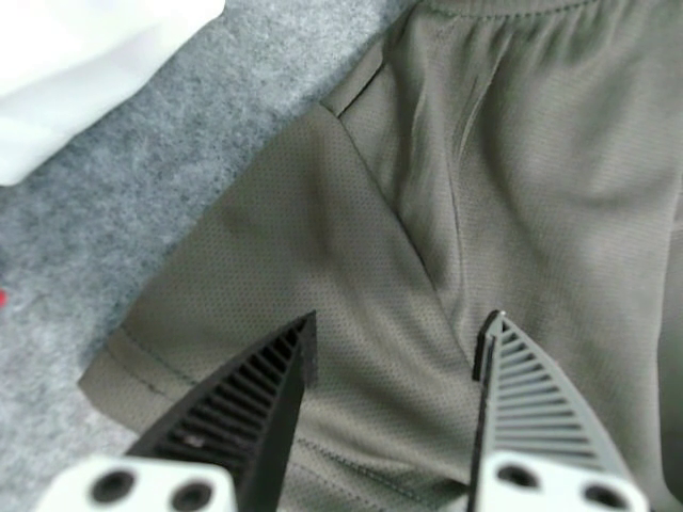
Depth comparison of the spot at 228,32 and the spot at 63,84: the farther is the spot at 228,32.
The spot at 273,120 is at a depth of 14.5 cm.
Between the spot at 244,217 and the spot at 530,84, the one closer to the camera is the spot at 244,217.
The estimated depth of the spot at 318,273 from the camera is 14.5 cm.
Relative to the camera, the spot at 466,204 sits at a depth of 16.4 cm.
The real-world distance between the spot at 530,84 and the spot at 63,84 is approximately 14.4 cm.
